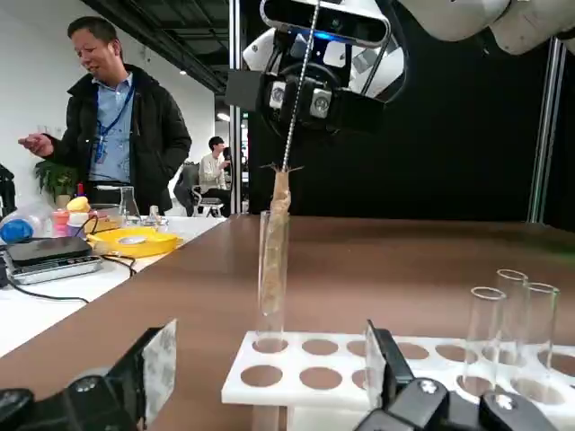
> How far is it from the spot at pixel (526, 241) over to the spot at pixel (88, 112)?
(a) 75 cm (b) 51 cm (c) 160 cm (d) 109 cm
c
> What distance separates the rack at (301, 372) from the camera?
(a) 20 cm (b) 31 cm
a
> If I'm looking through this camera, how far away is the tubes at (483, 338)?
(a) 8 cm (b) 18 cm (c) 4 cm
b
